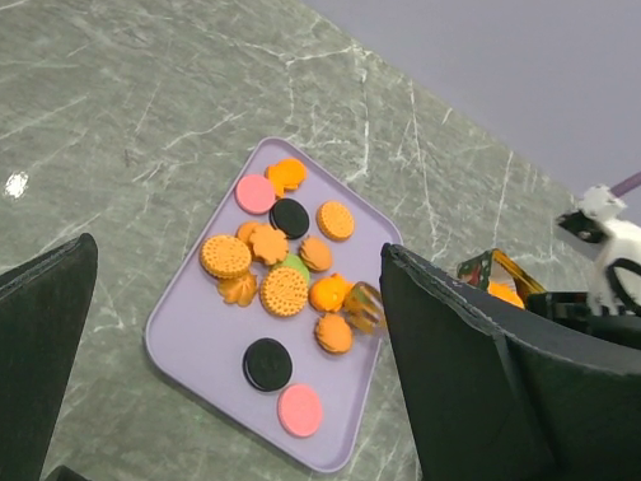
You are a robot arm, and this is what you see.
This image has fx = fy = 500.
1. What forward distance along the tool axis separates the fingertips from the pink cookie located at 253,190, in cm?
26.3
2. Suppose you drive the end effector forward by 20 centimeters. Would you still come up short of the black cookie located at 267,362? Return a boolean.
False
3. If you want to line up with the black cookie located at 267,362, is it a left or a right move?
right
4. For alignment with the purple tray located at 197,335, what lateral step should the arm take, in cm? Use signs: + is right.
-4.7
